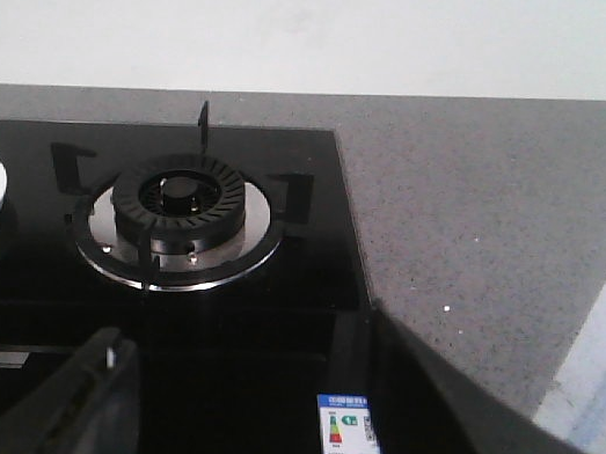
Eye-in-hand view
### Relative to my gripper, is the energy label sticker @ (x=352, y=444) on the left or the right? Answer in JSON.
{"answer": "right"}

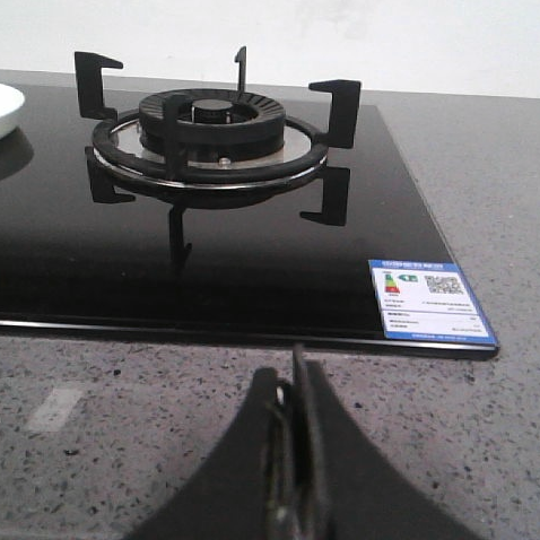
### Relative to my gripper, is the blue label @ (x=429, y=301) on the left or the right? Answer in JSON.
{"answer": "right"}

